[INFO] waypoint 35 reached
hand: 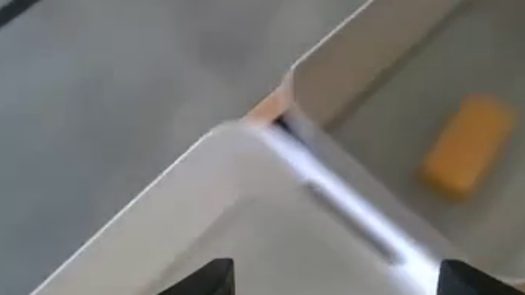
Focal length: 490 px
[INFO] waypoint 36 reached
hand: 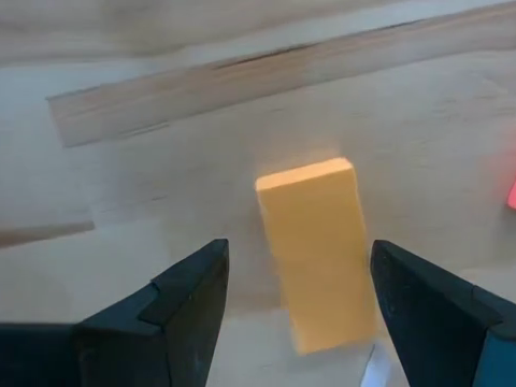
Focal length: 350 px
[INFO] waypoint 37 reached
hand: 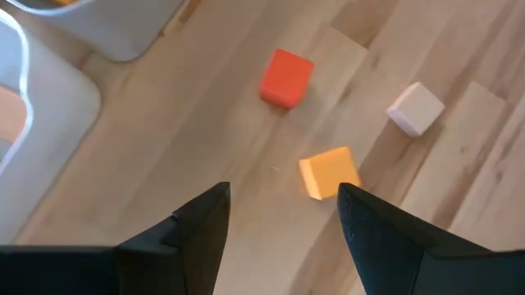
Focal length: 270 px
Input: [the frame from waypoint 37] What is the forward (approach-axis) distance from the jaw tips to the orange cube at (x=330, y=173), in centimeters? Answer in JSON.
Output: {"answer_cm": 6.8}
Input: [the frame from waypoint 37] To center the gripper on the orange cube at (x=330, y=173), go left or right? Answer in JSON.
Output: {"answer": "right"}
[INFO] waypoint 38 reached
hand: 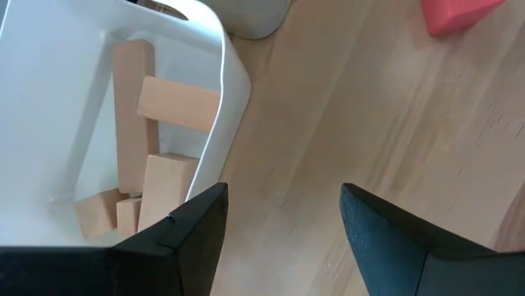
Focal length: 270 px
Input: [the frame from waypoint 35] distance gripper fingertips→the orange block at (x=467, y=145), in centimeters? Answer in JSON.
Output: {"answer_cm": 19.7}
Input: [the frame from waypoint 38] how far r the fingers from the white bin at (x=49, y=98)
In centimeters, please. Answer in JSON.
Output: {"answer_cm": 19.9}
